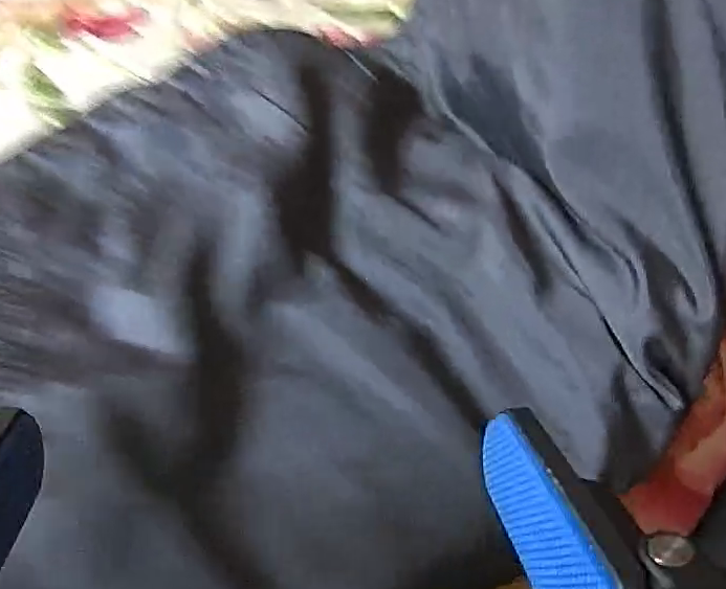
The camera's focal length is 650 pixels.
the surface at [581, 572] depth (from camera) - 76 mm.
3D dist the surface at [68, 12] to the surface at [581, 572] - 679 mm.
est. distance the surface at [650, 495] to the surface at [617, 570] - 193 mm.
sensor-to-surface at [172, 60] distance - 496 mm.
